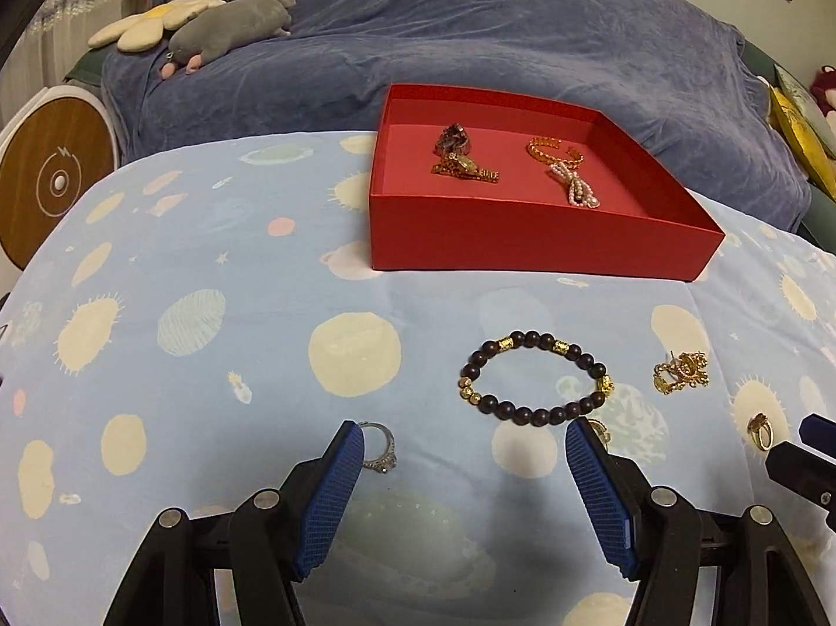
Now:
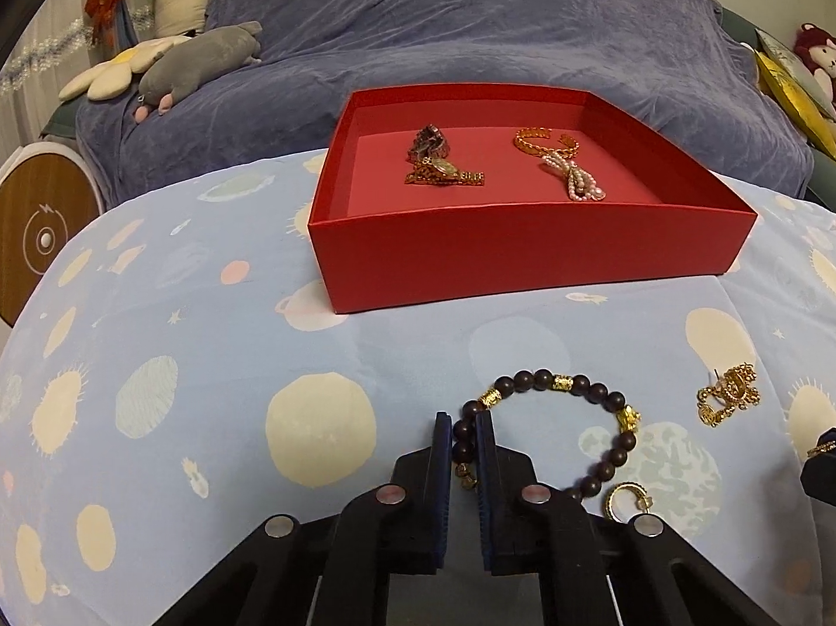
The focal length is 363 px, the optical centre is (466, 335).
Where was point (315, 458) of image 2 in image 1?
[351, 375]
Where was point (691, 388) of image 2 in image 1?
[649, 363]
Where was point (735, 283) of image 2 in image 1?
[701, 290]
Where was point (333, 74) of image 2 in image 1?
[362, 58]
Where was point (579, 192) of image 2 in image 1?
[577, 199]
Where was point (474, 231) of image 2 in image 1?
[492, 218]
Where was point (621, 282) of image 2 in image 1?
[602, 275]
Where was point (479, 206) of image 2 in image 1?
[500, 199]
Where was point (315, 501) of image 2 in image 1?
[348, 407]
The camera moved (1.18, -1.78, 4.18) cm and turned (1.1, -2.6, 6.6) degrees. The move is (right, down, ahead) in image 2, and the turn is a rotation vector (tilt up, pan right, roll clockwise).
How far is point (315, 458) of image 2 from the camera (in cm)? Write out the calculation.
In image 1: (351, 375)
Lens distortion: too large to triangulate
Estimated depth ≈ 11.6 cm
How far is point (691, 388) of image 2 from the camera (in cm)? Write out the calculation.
In image 1: (649, 363)
Lens distortion: too large to triangulate
Estimated depth ≈ 14.0 cm
